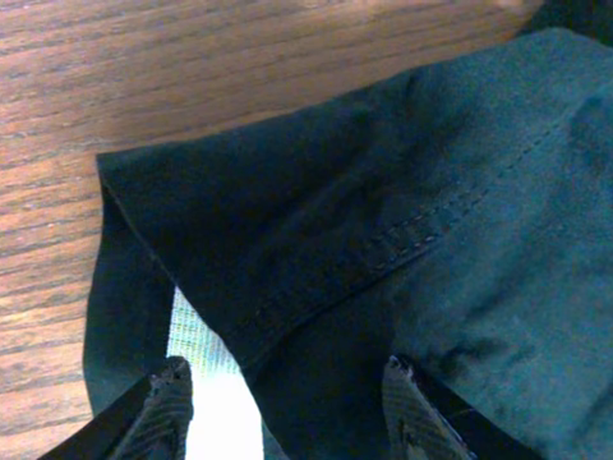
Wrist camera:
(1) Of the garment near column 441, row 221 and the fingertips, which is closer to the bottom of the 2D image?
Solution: The fingertips are closer to the bottom edge than the garment near column 441, row 221.
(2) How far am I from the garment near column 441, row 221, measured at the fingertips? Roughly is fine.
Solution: I estimate 6 centimeters.
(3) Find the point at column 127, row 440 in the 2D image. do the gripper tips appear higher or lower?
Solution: In the 2D image, the gripper tips appear higher than the point at column 127, row 440.
